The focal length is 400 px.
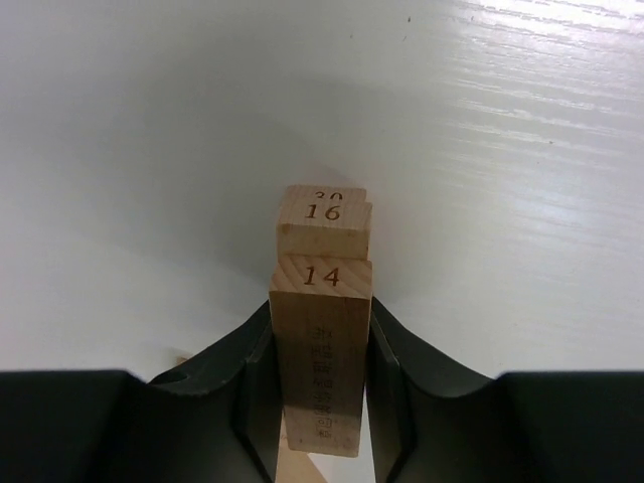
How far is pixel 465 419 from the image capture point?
42 mm

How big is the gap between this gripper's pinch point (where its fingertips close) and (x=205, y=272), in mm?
46

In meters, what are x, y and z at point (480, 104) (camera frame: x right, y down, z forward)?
(0.040, -0.037, 0.103)

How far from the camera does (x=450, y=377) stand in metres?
0.071

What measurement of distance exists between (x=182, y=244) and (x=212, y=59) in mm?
67

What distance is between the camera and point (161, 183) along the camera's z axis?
131 millimetres

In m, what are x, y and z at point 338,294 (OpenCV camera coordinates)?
(0.002, 0.011, 0.095)

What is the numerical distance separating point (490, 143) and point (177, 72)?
89 millimetres

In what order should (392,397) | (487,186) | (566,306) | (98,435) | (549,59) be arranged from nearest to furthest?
(98,435) < (392,397) < (549,59) < (487,186) < (566,306)

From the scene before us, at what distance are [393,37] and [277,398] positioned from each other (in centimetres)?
9.8

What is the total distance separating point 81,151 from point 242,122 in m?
0.058

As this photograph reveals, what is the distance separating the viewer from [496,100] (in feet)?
0.336

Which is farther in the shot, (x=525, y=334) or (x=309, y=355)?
(x=525, y=334)

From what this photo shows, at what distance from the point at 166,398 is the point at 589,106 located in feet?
0.375

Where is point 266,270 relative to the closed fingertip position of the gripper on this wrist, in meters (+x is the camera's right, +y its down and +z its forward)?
(-0.021, -0.013, -0.002)

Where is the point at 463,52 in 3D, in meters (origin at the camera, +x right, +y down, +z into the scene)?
(0.033, -0.048, 0.097)

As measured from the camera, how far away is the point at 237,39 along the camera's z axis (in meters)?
0.103

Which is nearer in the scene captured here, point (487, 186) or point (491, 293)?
point (487, 186)

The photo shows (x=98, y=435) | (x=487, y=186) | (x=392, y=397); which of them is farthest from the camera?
(x=487, y=186)

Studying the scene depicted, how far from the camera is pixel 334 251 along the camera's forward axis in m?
0.105

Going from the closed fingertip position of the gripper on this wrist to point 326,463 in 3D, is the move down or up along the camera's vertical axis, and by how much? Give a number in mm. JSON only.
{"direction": "down", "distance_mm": 102}

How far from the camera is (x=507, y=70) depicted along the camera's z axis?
98mm

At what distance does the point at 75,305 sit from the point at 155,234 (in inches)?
2.56

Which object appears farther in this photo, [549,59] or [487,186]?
[487,186]

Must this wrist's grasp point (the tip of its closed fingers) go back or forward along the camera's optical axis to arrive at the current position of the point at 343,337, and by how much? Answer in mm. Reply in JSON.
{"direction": "back", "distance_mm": 47}

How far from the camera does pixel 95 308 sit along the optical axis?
0.173 metres

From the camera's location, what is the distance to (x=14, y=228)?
0.502 feet
